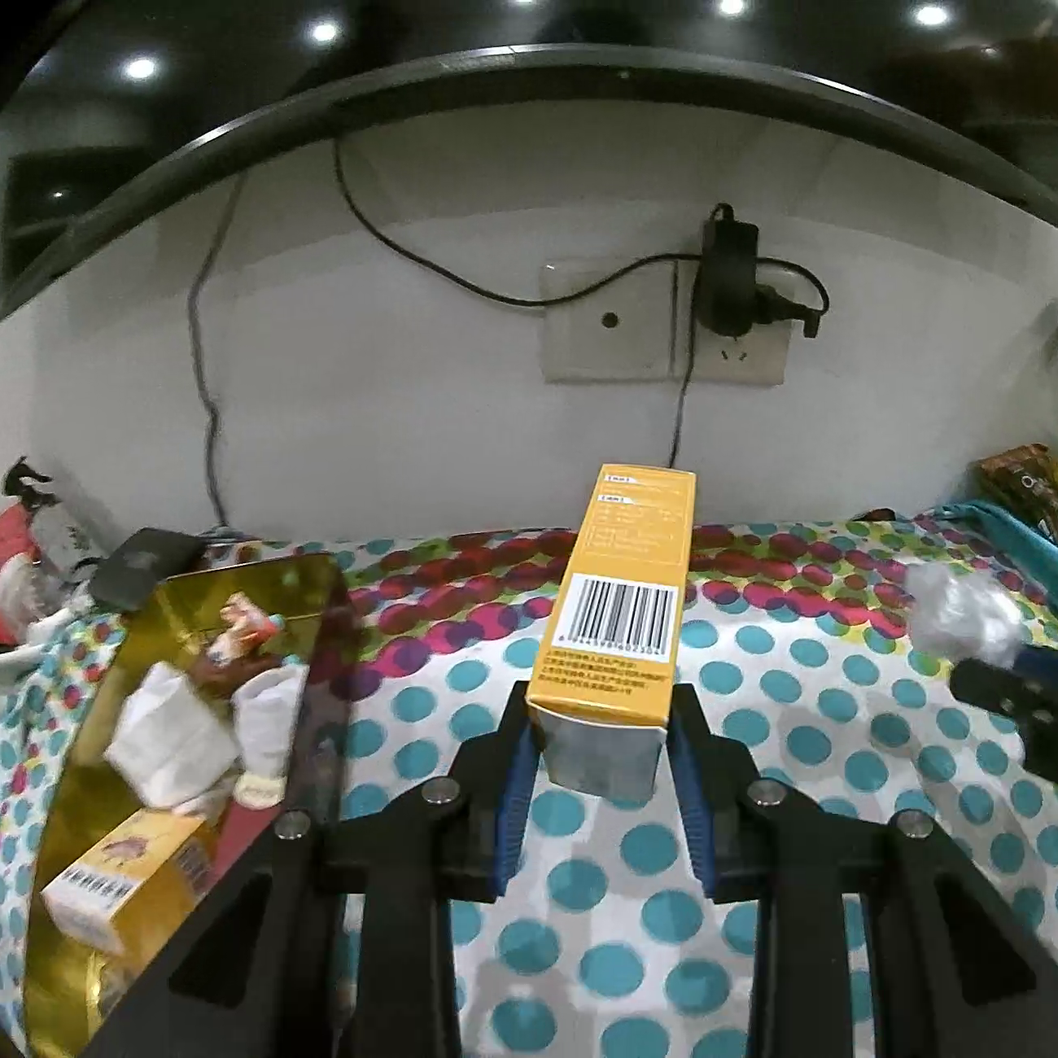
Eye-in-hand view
d(the gold tray at x=178, y=622, the barcode at x=626, y=618) (centimeters)	34
the barcode at x=626, y=618 distance from lens (centimeters)	11
